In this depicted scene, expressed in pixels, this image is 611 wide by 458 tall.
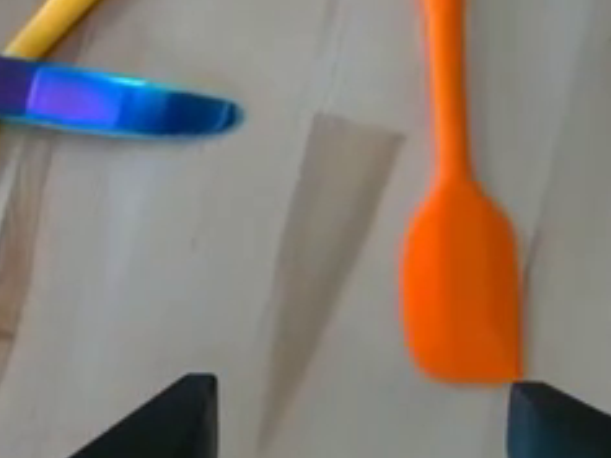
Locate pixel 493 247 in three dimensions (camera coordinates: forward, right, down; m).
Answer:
(0.282, 0.062, 0.006)

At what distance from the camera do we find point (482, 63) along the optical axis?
295mm

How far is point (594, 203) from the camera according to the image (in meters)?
0.291

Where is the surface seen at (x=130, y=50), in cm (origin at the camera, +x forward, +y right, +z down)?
(29.2, -6.1, -6.2)

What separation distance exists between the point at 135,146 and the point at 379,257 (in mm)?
92

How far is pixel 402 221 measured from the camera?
289 mm

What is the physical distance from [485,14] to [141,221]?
0.139 meters

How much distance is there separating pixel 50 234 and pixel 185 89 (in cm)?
6.8

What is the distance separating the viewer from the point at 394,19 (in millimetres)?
296

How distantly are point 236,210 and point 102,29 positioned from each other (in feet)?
0.258

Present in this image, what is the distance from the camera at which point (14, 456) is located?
0.907ft

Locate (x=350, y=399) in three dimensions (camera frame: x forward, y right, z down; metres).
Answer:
(0.282, 0.015, 0.058)

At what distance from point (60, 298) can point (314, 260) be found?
8.7 centimetres

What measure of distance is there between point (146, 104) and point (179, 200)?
0.034m

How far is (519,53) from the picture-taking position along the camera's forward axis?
0.296 m

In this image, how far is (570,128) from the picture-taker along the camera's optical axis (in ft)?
0.963

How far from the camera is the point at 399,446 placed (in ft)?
0.920

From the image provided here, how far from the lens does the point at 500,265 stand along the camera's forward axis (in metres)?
0.282
